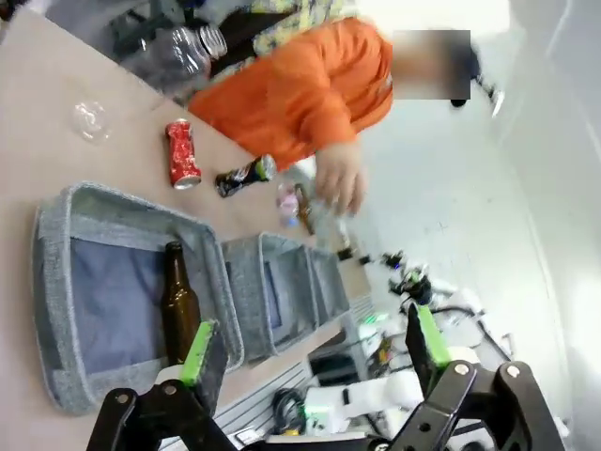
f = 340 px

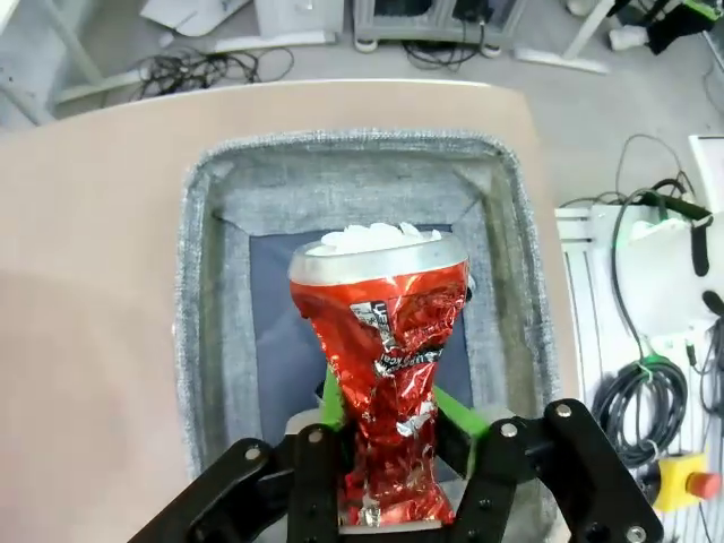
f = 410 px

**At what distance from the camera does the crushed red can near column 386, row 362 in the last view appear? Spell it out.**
eleven centimetres

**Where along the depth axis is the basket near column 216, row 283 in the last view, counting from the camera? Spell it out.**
twenty-nine centimetres

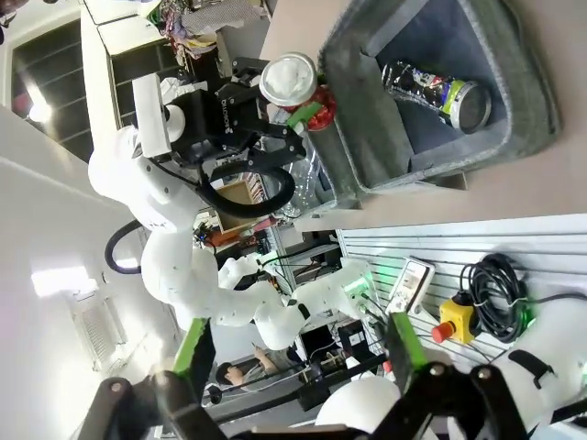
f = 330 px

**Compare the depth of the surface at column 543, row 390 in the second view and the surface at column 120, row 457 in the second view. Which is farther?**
the surface at column 120, row 457 in the second view

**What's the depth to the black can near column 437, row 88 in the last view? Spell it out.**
thirty centimetres

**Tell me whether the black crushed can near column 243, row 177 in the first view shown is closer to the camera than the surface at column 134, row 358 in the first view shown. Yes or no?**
no

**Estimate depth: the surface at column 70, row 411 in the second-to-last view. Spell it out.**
twenty-eight centimetres

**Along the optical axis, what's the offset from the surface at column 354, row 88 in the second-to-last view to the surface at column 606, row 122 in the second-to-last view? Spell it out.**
one hundred three centimetres

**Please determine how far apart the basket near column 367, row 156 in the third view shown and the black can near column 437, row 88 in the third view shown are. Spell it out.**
seventeen centimetres

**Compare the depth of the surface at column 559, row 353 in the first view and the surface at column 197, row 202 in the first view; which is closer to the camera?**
the surface at column 197, row 202 in the first view

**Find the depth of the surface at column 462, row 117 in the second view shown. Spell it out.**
thirty-six centimetres

